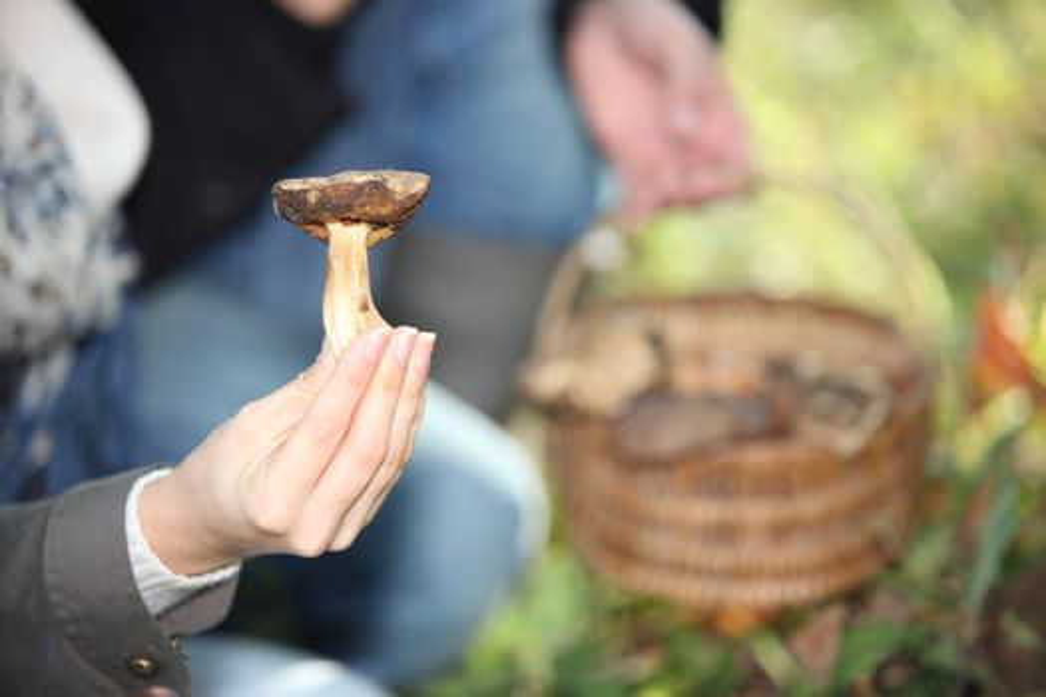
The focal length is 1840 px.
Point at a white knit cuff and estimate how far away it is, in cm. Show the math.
Location: (156, 570)
Opposite edges: (128, 494), (182, 600)
Span in the image = √((182 − 128)² + (600 − 494)²) = 119 px
Real span ≈ 5.1 cm
Depth = focal length × real span ÷ span in the image = 1840 × 5.1 ÷ 119 = 78.9 cm
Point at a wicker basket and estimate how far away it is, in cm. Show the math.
Location: (724, 459)
Opposite edges: (524, 391), (919, 482)
Span in the image = √((919 − 524)² + (482 − 391)²) = 405 px
Real span ≈ 29.1 cm
Depth = focal length × real span ÷ span in the image = 1840 × 29.1 ÷ 405 = 132.2 cm
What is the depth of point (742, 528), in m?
1.269
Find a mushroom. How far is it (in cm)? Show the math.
Location: (349, 235)
Opposite edges: (339, 353), (355, 172)
Span in the image = √((355 − 339)² + (353 − 172)²) = 182 px
Real span ≈ 7.6 cm
Depth = focal length × real span ÷ span in the image = 1840 × 7.6 ÷ 182 = 76.8 cm
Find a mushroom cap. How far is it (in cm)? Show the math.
Location: (351, 200)
Opposite edges: (273, 206), (427, 192)
Span in the image = √((427 − 273)² + (206 − 192)²) = 155 px
Real span ≈ 6.4 cm
Depth = focal length × real span ÷ span in the image = 1840 × 6.4 ÷ 155 = 76.0 cm
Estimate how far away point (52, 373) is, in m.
1.034
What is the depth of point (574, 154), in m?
1.511
